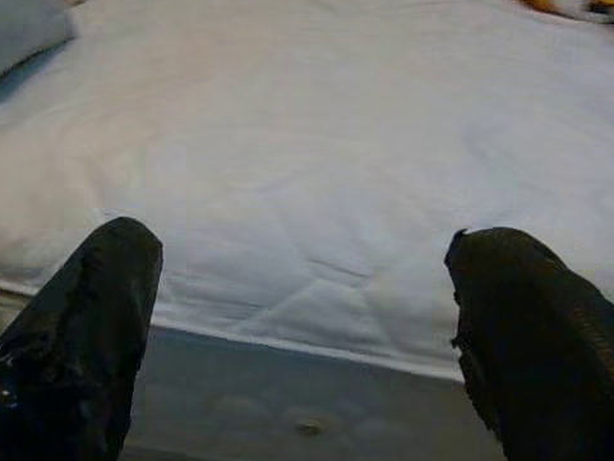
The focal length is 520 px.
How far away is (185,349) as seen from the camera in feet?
1.316

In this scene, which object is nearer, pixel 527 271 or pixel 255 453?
pixel 527 271

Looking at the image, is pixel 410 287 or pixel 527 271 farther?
pixel 410 287

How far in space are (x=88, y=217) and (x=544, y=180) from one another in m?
0.372

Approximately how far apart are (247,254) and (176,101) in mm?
204

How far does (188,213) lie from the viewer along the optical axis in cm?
40.5

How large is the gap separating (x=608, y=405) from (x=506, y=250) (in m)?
0.031

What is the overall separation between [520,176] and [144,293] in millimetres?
399

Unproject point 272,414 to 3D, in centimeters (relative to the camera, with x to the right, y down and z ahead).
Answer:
(-3.1, 15.8, 44.7)

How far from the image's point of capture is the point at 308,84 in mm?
534

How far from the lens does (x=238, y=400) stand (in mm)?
440

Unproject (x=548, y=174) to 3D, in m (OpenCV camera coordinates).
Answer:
(0.197, -0.046, 0.433)

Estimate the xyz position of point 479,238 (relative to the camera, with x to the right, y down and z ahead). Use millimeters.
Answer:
(32, 1, 99)

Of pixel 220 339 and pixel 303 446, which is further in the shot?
pixel 303 446

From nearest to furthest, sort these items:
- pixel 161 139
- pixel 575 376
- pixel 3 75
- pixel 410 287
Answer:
1. pixel 575 376
2. pixel 410 287
3. pixel 161 139
4. pixel 3 75

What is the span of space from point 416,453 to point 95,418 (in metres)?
0.440

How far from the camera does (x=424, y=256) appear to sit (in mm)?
385

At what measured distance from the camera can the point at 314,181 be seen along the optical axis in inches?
16.68

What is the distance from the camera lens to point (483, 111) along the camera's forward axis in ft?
1.641

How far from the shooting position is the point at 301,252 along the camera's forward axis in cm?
39.0

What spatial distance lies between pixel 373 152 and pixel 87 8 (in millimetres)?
530

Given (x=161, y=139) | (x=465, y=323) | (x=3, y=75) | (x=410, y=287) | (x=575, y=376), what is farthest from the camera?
(x=3, y=75)

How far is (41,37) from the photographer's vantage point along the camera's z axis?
0.613 metres
